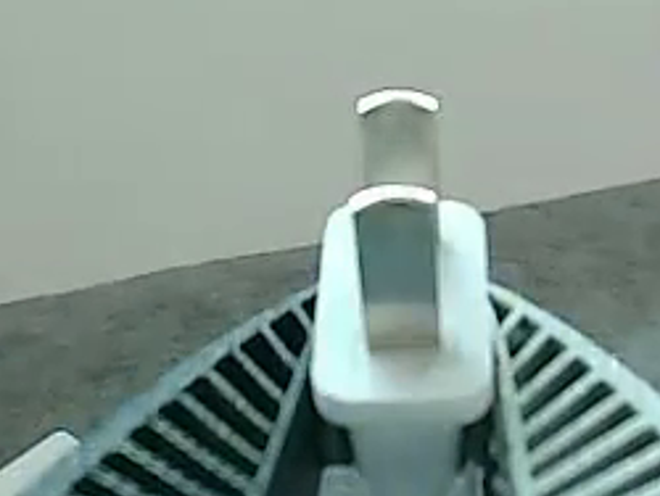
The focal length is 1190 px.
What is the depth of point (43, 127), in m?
0.471
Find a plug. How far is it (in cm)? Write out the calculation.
Position in the image: (402, 331)
Opposite edges: (316, 337), (493, 345)
Span in the image = √((493 - 316)² + (345 - 337)²) = 177 px
Real span ≈ 1.7 cm
Distance from the camera = focal length × real span / span in the image = 1190 × 1.7 / 177 = 11.4 cm
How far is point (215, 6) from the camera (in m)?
0.487
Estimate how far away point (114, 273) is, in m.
0.501
